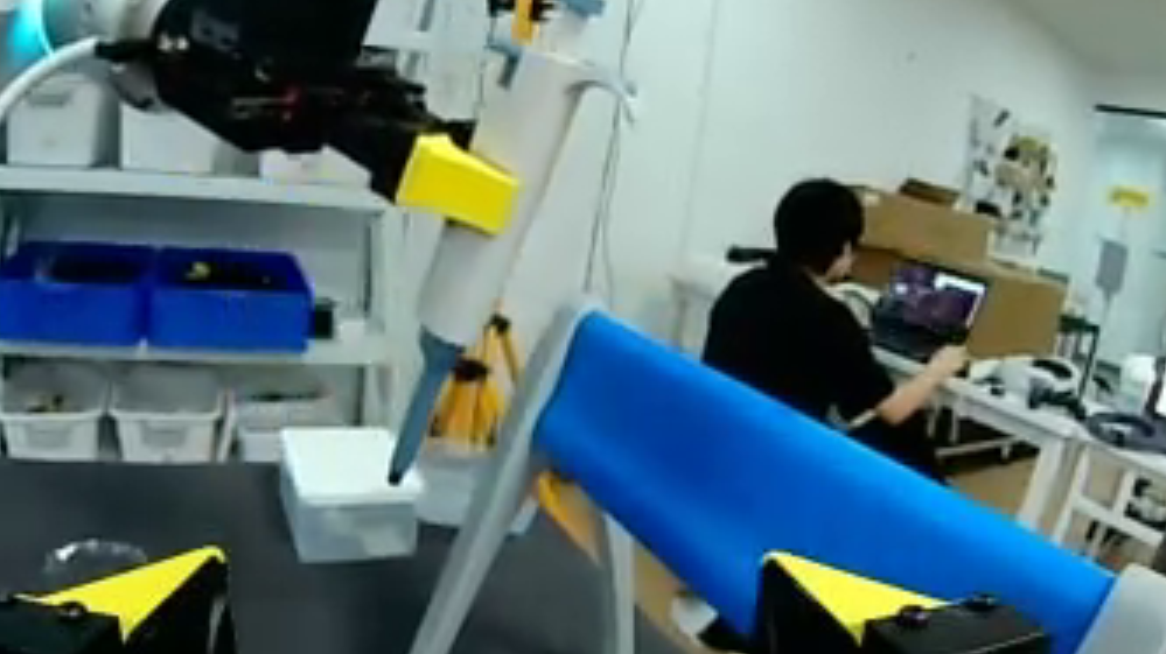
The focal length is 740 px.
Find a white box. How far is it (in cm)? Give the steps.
Location: (348, 508)
Opposite edges: (281, 494), (421, 494)
Apparent size = 421 - 281 = 140 px
True size: about 11.2 cm
Depth = focal length * true size / apparent size = 740 * 11.2 / 140 = 59.2 cm
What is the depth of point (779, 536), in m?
0.205
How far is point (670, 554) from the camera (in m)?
0.244
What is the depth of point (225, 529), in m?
0.581
